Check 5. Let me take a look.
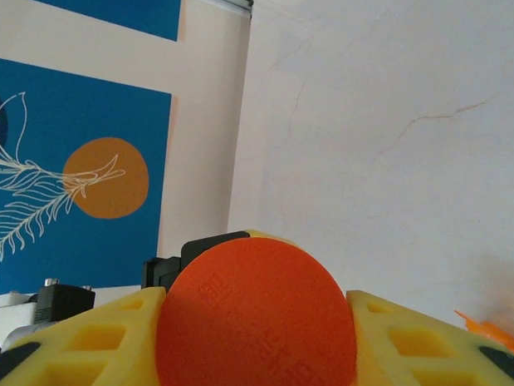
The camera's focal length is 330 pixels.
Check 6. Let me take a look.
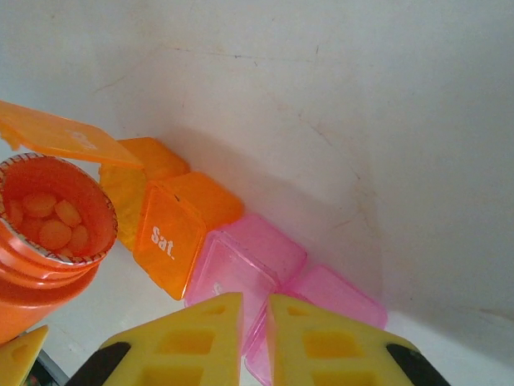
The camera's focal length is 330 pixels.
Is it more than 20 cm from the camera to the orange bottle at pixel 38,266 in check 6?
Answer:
no
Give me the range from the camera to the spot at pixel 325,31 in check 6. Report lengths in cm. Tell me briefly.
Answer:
8.6 cm from the camera.
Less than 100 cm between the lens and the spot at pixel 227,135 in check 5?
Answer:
yes
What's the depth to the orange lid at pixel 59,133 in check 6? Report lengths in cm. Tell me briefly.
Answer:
Maybe 8.7 cm.
